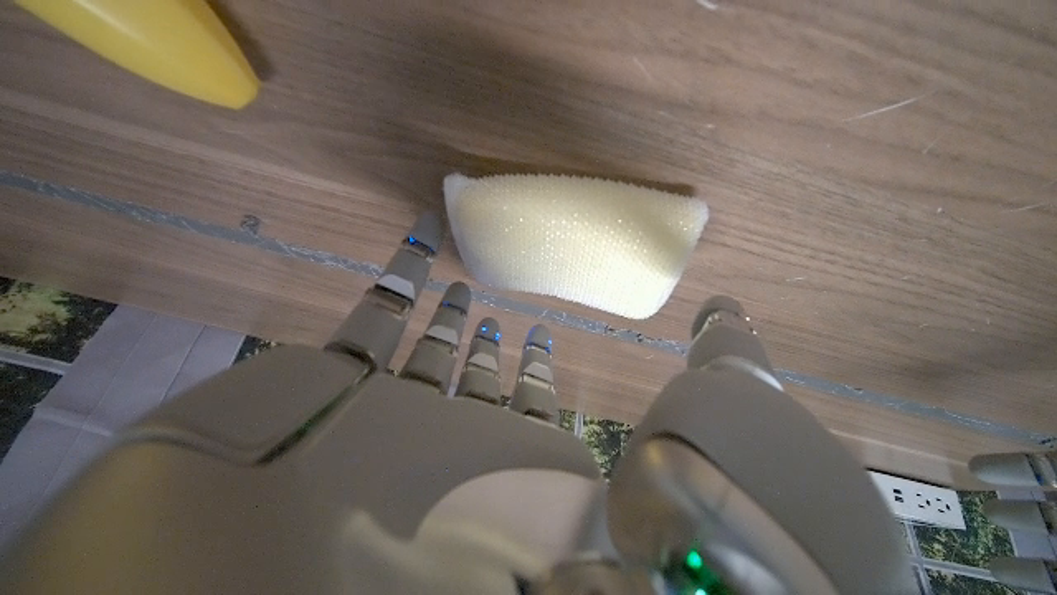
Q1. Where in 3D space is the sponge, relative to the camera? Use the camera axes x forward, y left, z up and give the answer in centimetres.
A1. [15.6, -1.8, 2.8]

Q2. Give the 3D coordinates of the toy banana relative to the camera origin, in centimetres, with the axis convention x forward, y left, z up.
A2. [10.4, 11.2, 7.0]

